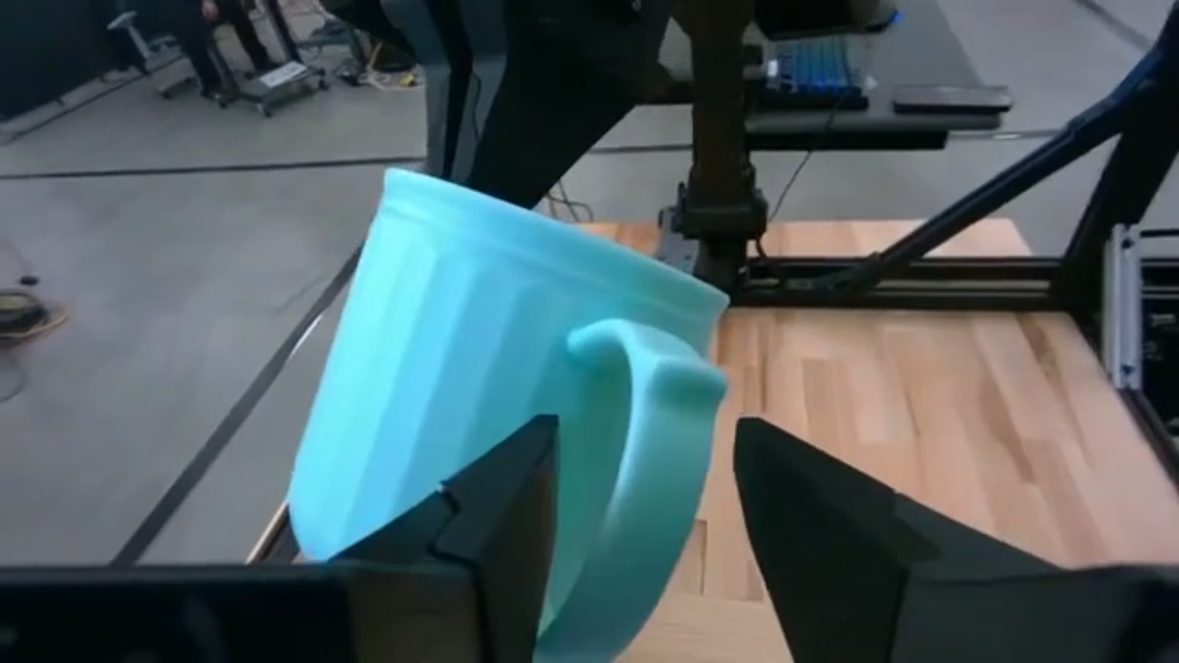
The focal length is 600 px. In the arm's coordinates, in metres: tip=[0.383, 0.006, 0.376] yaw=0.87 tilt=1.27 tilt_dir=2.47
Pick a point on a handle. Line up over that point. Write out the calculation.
Handle: pixel (649, 439)
Going straight down, the gripper lands at: (649, 441)
Gap right in the image ≈ 0.000 m
Gap up in the image ≈ -0.013 m
Image right, in the arm's axes = (cos(yaw), sin(yaw)) = (cos(0.87), sin(0.87)) = (0.645, 0.764)
Image up, in the arm's axes = (-sin(yaw), cos(yaw)) = (-0.764, 0.645)
Move = gap right × image right + gap up × image up = 0.000 × (0.645, 0.764) + (-0.013) × (-0.764, 0.645) = (0.010, -0.008) m
Target = tip + move = (0.383, 0.006) + (0.010, -0.008) = (0.393, -0.002) m
Length of the move = √(0.010² + (-0.008)²) = 0.013 m
Lined up to begin with (within 0.02 m)? 0.013 < 0.02, so yes
